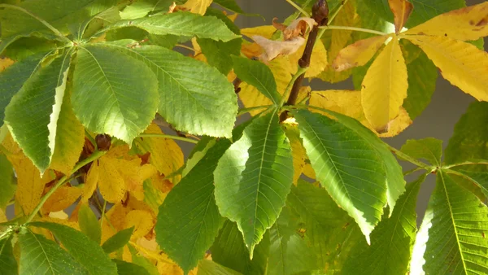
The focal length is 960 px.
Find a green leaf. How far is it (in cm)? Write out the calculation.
Position in the image: (254, 178)
Edge pixels: (251, 256), (269, 113)
Size in the image = sqrt((269 - 251)^2 + (256 - 113)^2) = 144 px
Real size: about 11.7 cm
Distance = focal length * real size / size in the image = 960 * 11.7 / 144 = 78.0 cm
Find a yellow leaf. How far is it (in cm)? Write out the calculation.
Position in the image: (355, 111)
Edge pixels: (310, 97), (407, 126)
Size in the image = sqrt((407 - 310)^2 + (126 - 97)^2) = 101 px
Real size: about 10.6 cm
Distance = focal length * real size / size in the image = 960 * 10.6 / 101 = 100.8 cm
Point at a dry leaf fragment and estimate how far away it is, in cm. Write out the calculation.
Position in the image: (359, 53)
Edge pixels: (333, 67), (389, 35)
Size in the image = sqrt((389 - 333)^2 + (67 - 35)^2) = 64 px
Real size: about 5.9 cm
Distance = focal length * real size / size in the image = 960 * 5.9 / 64 = 88.5 cm
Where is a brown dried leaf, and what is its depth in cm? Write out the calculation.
Position in the image: (277, 47)
Edge pixels: (256, 42), (304, 42)
Size in the image = 304 - 256 = 48 px
Real size: about 4.0 cm
Distance = focal length * real size / size in the image = 960 * 4.0 / 48 = 80.0 cm
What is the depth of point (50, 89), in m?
0.777
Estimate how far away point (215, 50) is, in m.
0.982
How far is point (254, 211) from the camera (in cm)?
76.9
